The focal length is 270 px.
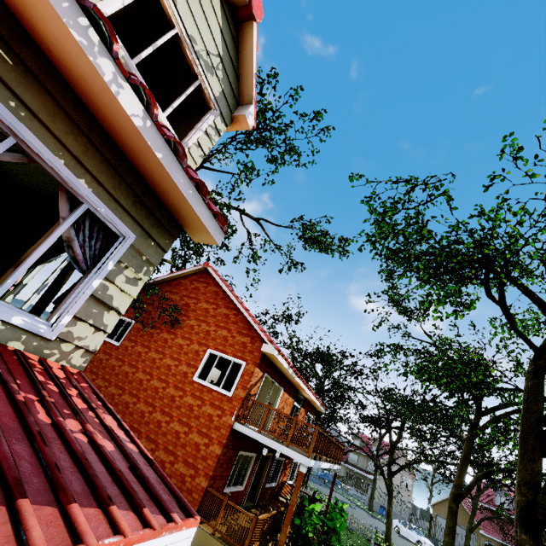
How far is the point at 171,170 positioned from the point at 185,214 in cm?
69

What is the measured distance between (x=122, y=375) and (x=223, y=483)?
6509mm

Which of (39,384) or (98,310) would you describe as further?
(98,310)

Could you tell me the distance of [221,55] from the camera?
4121mm

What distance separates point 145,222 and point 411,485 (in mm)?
63073

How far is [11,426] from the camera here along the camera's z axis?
5.24 feet

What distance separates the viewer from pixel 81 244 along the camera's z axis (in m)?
2.99

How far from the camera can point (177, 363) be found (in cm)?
1216

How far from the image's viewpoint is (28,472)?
139 centimetres

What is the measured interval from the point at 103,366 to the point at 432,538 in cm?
4088

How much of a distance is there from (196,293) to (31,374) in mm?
12128

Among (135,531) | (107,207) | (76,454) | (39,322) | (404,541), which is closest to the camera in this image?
(135,531)

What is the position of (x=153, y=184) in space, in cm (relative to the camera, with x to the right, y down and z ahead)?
(-148, -109, 338)

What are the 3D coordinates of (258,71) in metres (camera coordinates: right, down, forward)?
(-0.54, -7.76, 10.50)

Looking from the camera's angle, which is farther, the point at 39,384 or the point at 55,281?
the point at 55,281

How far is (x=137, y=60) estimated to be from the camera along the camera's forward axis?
308cm

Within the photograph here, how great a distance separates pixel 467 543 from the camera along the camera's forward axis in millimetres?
26375

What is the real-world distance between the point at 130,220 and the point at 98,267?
26.1 inches

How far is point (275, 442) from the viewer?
937cm

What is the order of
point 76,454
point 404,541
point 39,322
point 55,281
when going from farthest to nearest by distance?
point 404,541
point 55,281
point 39,322
point 76,454

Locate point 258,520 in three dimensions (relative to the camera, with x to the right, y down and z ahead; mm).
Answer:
(-467, 7752, 8539)

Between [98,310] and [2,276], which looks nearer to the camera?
[98,310]

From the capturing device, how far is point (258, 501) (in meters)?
13.6
